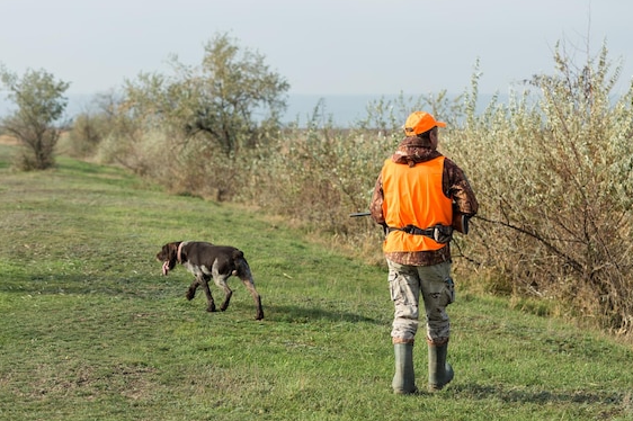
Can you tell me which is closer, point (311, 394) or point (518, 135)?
point (311, 394)

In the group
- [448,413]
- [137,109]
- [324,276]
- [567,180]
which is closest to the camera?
[448,413]

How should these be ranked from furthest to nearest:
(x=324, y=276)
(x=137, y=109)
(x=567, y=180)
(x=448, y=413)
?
(x=137, y=109)
(x=324, y=276)
(x=567, y=180)
(x=448, y=413)

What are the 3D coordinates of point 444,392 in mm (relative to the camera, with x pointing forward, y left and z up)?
(7517, -1092, -1553)

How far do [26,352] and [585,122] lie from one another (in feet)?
25.6

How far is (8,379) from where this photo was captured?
7.78 m

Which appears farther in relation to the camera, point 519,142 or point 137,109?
point 137,109

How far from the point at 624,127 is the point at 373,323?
3.92 m

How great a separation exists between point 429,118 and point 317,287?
259 inches

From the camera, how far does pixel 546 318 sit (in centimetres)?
1247

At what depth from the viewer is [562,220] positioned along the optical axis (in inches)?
492

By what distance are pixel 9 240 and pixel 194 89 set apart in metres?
18.3

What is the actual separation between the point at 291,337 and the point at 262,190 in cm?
1821

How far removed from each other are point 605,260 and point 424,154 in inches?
228

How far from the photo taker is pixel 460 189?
23.2 feet

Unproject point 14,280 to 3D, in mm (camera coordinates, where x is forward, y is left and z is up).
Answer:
(12605, 4335, -1009)

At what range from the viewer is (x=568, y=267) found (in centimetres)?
1278

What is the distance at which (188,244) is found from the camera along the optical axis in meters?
11.2

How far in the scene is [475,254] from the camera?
14686 mm

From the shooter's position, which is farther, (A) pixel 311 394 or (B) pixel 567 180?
(B) pixel 567 180

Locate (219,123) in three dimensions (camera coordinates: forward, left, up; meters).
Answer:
(33.77, 3.74, 3.35)

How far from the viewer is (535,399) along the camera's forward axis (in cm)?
746

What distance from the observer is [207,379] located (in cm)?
791
